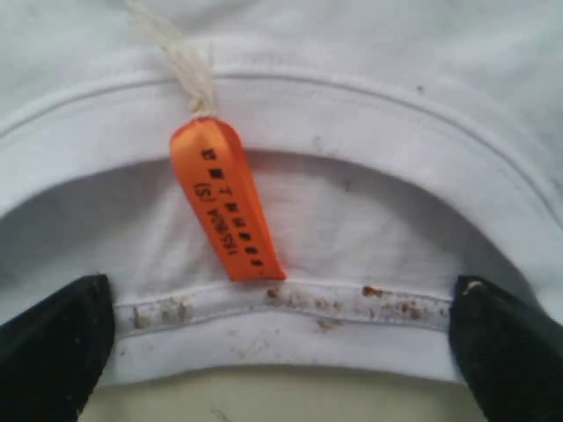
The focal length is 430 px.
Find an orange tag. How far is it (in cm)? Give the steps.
Position in the image: (209, 164)
Opposite edges: (196, 213), (256, 193)
Size in the image = sqrt((256 - 196)**2 + (213 - 193)**2) = 63 px
Actual size ~ 1.5 cm
Distance from the camera = focal length * actual size / size in the image = 430 * 1.5 / 63 = 10.2 cm
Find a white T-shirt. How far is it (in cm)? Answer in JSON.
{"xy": [399, 123], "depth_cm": 10.6}
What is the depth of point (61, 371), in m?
0.094
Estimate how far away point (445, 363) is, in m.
0.124
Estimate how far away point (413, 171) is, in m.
0.107
